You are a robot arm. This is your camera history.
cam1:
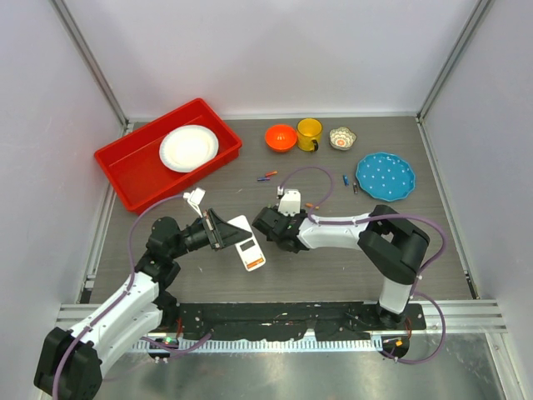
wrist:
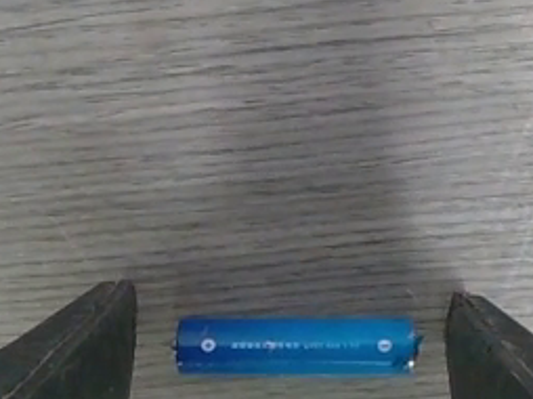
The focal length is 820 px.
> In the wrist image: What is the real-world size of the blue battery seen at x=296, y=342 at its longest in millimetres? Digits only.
43
